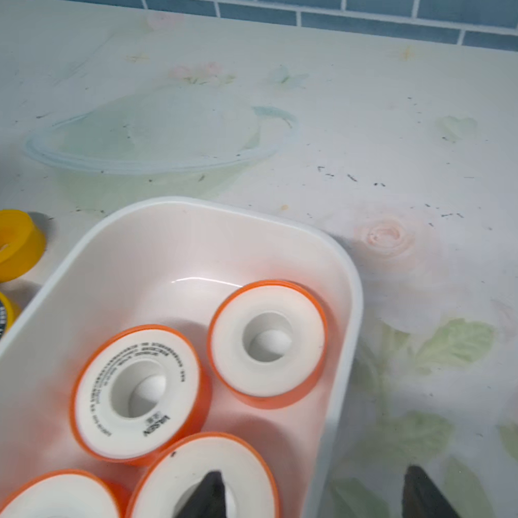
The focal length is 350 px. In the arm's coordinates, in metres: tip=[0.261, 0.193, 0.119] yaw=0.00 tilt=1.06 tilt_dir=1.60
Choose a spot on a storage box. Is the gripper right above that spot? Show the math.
Storage box: pixel (148, 252)
Spot straight below the gripper: (312, 496)
Error right in the picture ≈ -0.111 m
Error up in the picture ≈ 0.135 m
Picture right, in the arm's axes = (cos(yaw), sin(yaw)) = (cos(0.00), sin(0.00)) = (1.000, 0.000)
Picture up, in the arm's axes = (-sin(yaw), cos(yaw)) = (0.000, 1.000)
Move = error right × picture right + error up × picture up = -0.111 × (1.000, 0.000) + 0.135 × (0.000, 1.000) = (-0.111, 0.135) m
Target = tip + move = (0.261, 0.193) + (-0.111, 0.135) = (0.150, 0.328) m
Distance to move = √((-0.111)² + 0.135²) = 0.175 m
Lined up (within 0.02 m)? 0.175 ≥ 0.02, so no
